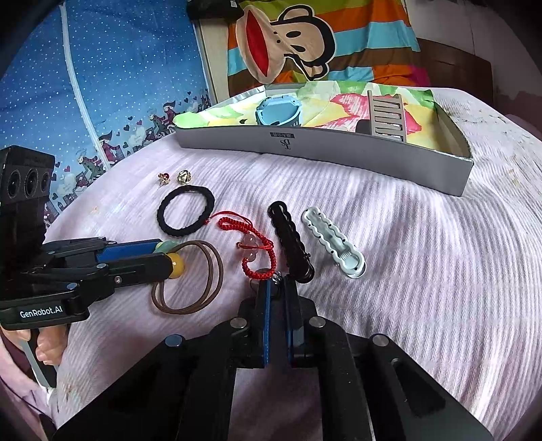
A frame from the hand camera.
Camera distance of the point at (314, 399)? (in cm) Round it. 6
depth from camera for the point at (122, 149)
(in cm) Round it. 66
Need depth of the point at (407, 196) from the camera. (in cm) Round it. 11
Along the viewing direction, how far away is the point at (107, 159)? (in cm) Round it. 61
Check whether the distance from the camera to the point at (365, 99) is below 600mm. Yes.
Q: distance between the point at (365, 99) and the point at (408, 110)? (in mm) 75
